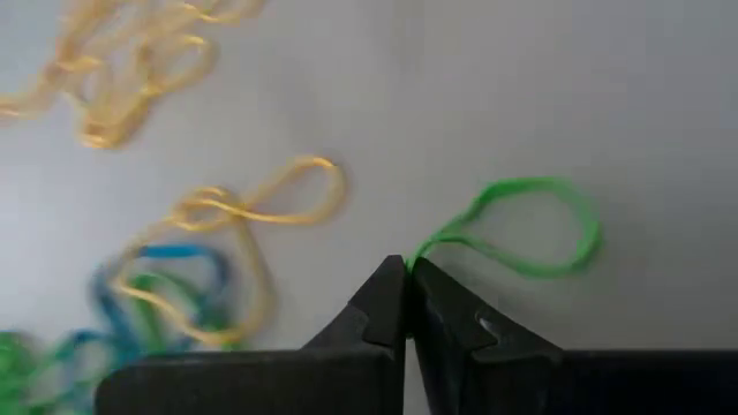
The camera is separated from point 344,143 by 6in.
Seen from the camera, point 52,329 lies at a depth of 7in.
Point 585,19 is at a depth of 5in.
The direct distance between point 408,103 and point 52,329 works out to 7in.
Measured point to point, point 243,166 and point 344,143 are 2in apart.
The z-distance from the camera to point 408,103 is 6in.
